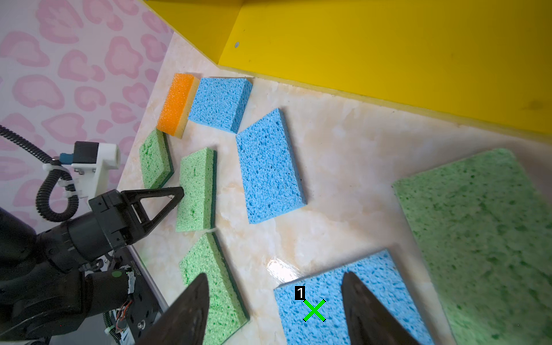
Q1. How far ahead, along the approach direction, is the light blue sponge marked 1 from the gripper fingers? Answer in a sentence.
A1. The along-axis distance from the fingertips to the light blue sponge marked 1 works out to 1.7 inches.

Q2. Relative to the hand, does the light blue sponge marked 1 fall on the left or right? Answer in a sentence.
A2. Relative to the gripper, the light blue sponge marked 1 is on the right.

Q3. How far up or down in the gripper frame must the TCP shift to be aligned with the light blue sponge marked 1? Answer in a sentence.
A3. The up/down offset of the light blue sponge marked 1 from the tool axis, in the gripper's own frame, is 3.8 inches down.

